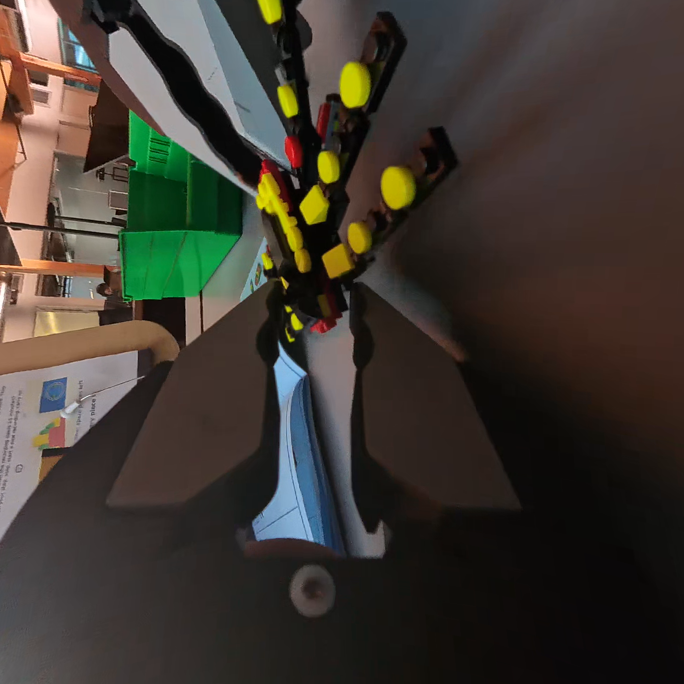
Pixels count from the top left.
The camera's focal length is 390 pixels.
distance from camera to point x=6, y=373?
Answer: around 0.360 m
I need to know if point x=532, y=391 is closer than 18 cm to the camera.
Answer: yes
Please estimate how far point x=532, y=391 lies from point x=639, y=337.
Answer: around 0.027 m
